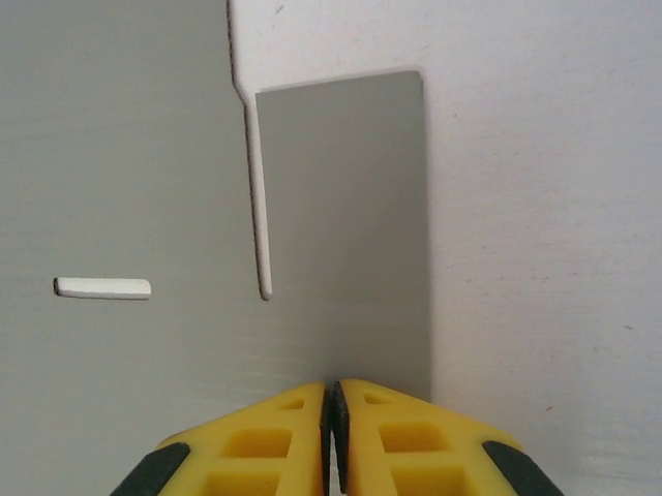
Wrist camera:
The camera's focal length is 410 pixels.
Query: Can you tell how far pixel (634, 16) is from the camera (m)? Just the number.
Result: 0.064
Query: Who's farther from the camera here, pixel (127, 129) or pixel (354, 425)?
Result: pixel (127, 129)
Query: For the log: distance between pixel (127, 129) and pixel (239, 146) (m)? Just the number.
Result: 0.031
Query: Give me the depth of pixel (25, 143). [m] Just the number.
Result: 0.108
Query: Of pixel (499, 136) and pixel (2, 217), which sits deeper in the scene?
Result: pixel (2, 217)
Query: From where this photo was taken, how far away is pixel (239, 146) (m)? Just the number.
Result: 0.088
